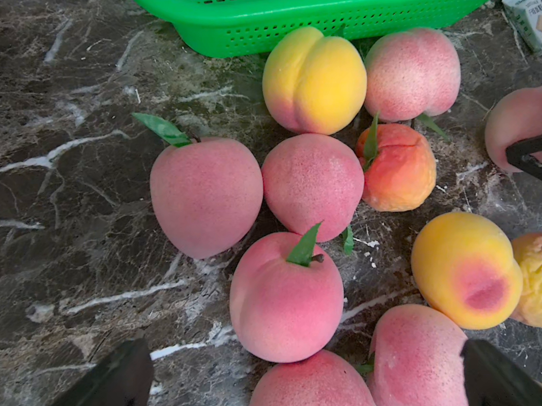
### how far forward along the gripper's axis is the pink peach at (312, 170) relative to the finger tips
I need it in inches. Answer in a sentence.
For the fingertips to be even with the pink peach at (312, 170), the arm must advance 5.3 in.

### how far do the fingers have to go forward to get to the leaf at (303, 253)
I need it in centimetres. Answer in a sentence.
Depth-wise, along the approach, the leaf at (303, 253) lies in front of the fingers by 10.2 cm.

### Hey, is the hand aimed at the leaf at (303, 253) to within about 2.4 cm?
No.

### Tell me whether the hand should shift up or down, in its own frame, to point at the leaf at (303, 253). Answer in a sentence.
To aim directly at the leaf at (303, 253), the end effector must shift, in its own frame, down.

